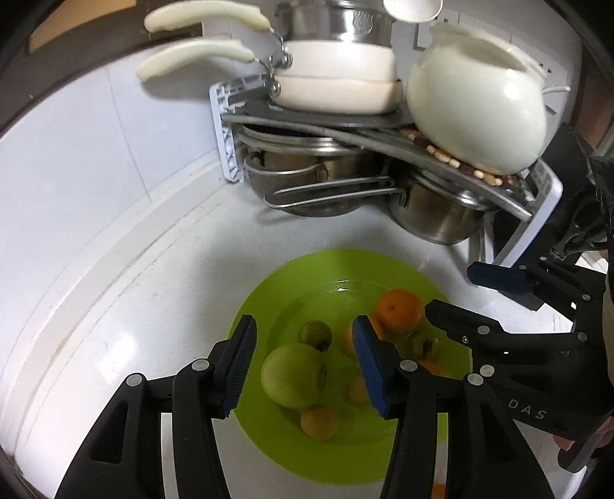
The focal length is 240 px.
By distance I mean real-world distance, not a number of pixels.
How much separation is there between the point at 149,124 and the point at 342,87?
8.98 inches

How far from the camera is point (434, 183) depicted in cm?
22.5

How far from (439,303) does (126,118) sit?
34.7 cm

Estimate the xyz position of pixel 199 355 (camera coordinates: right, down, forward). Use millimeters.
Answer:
(-98, 89, 193)

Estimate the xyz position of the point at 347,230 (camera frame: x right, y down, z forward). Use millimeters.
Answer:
(55, -38, 295)

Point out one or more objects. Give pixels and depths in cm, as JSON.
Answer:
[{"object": "big orange", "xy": [399, 309], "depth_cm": 18.5}, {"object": "small orange-yellow fruit", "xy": [319, 422], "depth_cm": 13.8}, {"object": "white counter", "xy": [115, 307], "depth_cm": 21.6}, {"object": "white jug", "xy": [476, 103], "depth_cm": 11.4}, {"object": "green plate", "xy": [268, 450], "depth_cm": 13.0}, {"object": "small green fruit", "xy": [315, 333], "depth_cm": 18.0}]

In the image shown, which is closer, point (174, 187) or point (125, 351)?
point (125, 351)

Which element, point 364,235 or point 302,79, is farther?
point 364,235

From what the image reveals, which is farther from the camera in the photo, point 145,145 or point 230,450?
point 145,145

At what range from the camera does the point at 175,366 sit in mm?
184

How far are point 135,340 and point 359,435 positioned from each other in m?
0.24

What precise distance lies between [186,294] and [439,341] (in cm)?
26.4

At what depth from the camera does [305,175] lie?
9.48 inches

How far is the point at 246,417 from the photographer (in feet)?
0.48

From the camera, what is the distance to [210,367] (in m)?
0.07

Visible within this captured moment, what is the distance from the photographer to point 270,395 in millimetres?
146

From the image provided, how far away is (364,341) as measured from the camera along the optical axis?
97 mm

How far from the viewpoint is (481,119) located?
121mm
